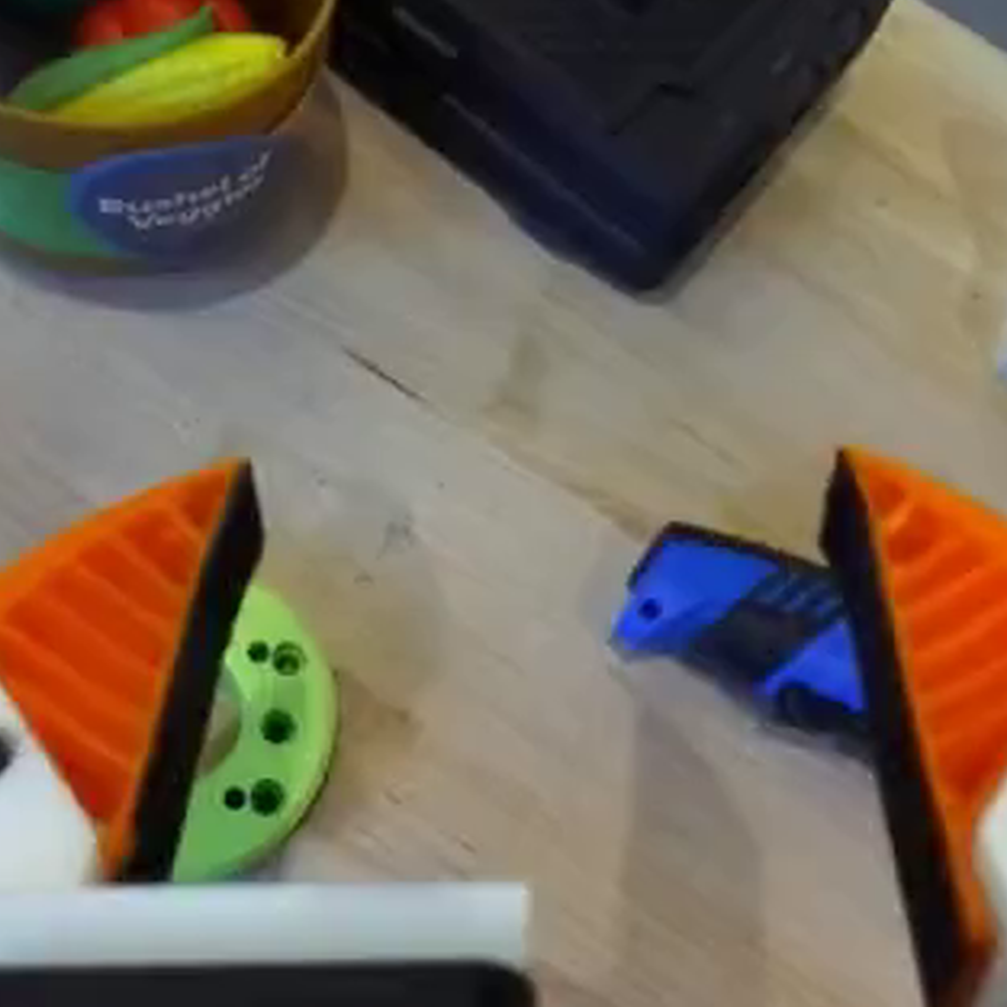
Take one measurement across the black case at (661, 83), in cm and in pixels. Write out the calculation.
True span: about 17.4 cm
Edges: (355, 83), (828, 83)
Apparent span = 828 - 355 = 473 px
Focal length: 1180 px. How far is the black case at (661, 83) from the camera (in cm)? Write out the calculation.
Distance from the camera = focal length * true span / apparent span = 1180 * 17.4 / 473 = 43.4 cm
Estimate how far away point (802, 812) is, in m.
0.38
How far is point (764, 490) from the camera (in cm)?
41.9
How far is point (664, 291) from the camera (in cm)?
44.3
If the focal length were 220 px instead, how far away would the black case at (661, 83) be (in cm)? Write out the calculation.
Distance from the camera = focal length * true span / apparent span = 220 * 17.4 / 473 = 8.1 cm
